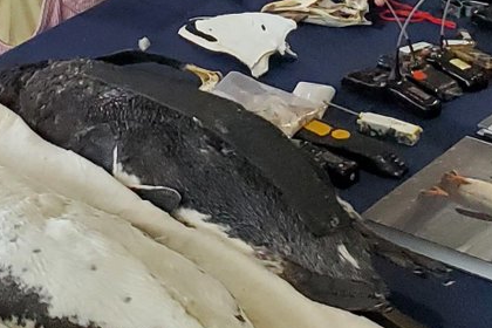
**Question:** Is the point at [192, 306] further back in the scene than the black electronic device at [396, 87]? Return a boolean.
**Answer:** False

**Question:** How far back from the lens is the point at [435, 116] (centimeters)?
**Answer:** 194.8 centimeters

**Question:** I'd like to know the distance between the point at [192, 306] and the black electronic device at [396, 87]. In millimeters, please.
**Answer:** 484 millimeters

